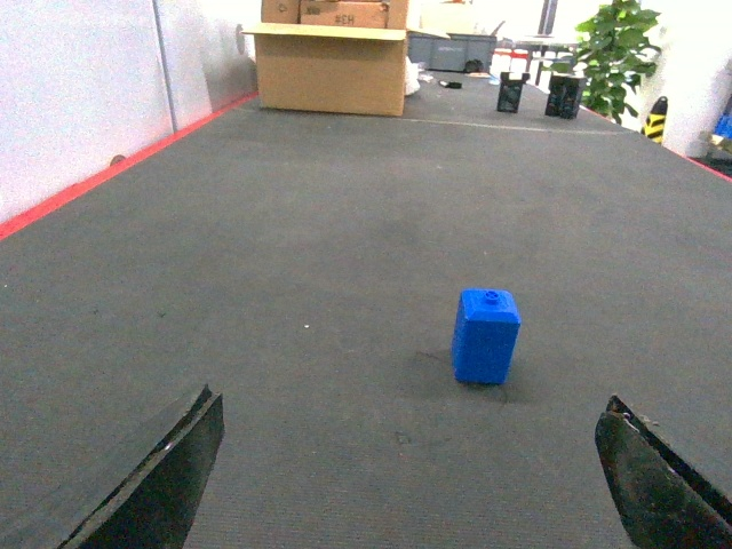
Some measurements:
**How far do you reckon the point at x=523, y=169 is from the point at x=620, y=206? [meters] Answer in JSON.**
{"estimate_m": 0.232}

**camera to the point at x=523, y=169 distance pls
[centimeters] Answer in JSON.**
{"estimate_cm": 99.4}

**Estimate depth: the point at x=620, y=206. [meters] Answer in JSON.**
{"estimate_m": 0.829}

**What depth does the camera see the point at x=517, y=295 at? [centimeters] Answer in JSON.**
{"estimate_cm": 53.3}

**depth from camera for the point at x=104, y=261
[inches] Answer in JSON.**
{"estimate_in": 22.3}

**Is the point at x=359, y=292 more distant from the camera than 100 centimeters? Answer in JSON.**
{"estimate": false}

